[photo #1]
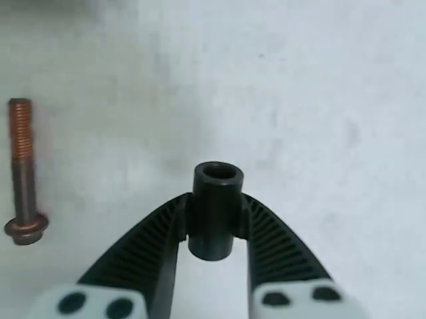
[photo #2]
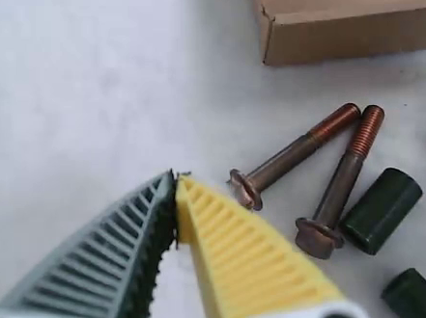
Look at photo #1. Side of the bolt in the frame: left.
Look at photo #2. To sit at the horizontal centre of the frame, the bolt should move left.
